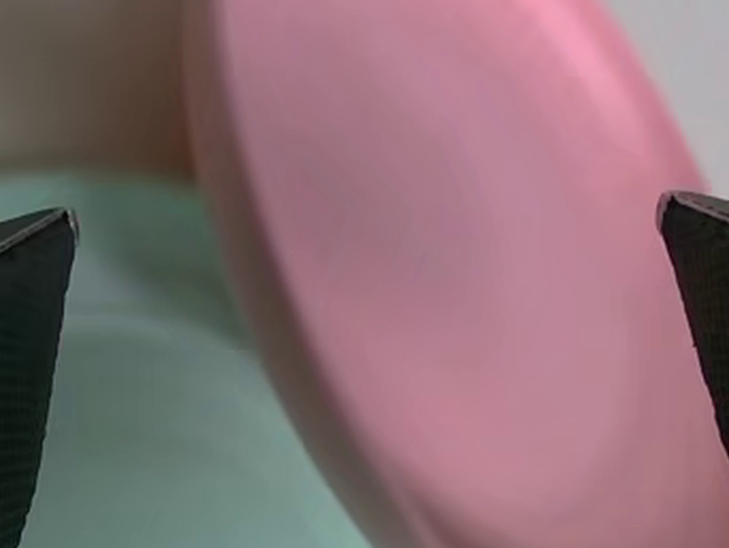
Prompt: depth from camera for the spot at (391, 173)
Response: Around 19.5 cm.

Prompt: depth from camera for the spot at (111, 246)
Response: Around 14.0 cm.

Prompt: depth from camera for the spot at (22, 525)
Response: Around 8.3 cm.

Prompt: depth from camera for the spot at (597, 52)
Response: Around 25.2 cm.

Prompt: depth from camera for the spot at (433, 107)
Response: Around 21.2 cm.

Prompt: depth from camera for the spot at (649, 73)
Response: Around 29.3 cm.

